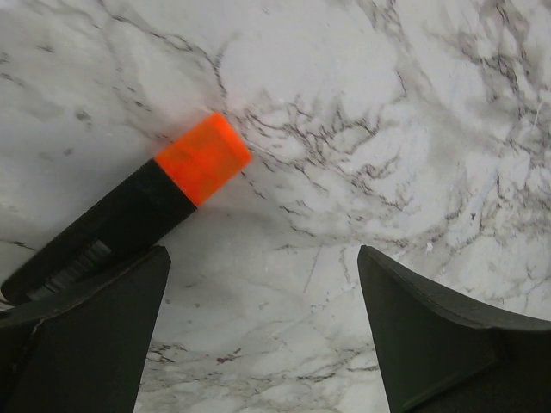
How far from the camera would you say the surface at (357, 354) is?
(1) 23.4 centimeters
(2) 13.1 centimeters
(1)
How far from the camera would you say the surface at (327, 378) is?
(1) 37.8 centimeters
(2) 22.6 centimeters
(2)
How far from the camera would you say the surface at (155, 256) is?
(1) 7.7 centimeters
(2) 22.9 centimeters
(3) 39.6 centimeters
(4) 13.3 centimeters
(4)
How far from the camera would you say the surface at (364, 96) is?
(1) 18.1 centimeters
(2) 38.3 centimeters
(1)
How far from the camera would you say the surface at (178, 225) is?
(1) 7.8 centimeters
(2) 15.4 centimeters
(2)
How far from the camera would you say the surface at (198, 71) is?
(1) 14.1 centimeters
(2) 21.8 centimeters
(1)
